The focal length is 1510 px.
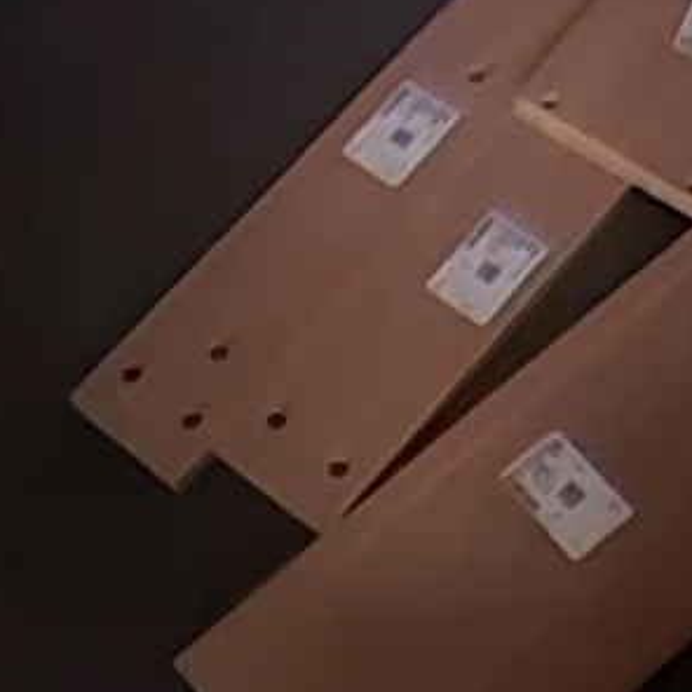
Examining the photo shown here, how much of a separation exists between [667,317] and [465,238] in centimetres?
12.1

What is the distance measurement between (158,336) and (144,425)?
52mm

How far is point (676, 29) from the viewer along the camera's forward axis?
89.4 cm

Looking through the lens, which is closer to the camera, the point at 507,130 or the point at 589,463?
the point at 589,463

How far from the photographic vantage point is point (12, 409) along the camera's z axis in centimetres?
143.6

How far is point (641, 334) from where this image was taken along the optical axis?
2.721 ft

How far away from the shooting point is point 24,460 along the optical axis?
150.0cm

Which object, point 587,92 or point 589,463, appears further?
point 587,92

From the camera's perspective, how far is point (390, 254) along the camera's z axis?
0.848 meters

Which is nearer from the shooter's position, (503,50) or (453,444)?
(453,444)

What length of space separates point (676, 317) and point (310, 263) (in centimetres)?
20.6

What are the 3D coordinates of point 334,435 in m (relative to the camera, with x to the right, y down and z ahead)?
(-0.006, 0.048, 0.809)

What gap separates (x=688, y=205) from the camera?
858 millimetres

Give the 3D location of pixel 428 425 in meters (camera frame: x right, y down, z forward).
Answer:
(0.044, 0.043, 0.808)

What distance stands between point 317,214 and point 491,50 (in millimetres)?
147

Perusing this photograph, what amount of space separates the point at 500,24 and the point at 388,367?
0.761 feet

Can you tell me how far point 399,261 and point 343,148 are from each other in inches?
3.38

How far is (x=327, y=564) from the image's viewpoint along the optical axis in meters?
0.776

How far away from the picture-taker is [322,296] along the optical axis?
2.759ft

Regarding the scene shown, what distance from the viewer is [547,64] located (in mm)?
890

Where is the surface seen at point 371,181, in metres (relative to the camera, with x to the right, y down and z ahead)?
(0.015, -0.094, 0.870)
